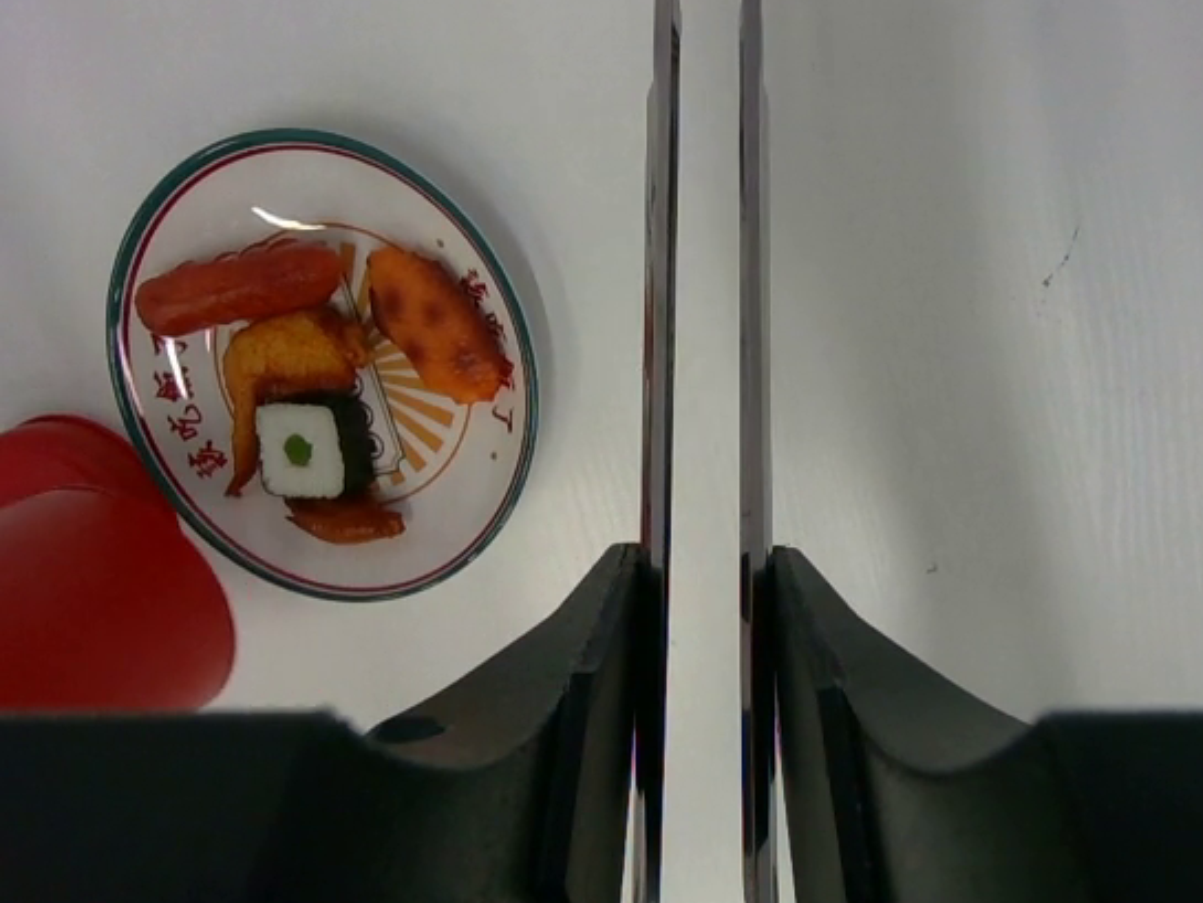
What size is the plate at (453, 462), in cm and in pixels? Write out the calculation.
Actual size ≈ 19.9 cm
Edge pixels: (196, 153), (450, 576)
Size in the image = √((450 − 196)² + (576 − 153)²) = 493 px
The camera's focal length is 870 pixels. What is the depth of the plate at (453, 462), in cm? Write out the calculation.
Distance from the camera = focal length × actual size ÷ size in the image = 870 × 19.9 ÷ 493 = 35.1 cm
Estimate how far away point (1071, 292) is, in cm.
31.7
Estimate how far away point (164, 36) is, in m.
0.354
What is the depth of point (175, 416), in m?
0.388
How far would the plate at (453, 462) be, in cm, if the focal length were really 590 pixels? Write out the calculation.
Distance from the camera = focal length × actual size ÷ size in the image = 590 × 19.9 ÷ 493 = 23.8 cm
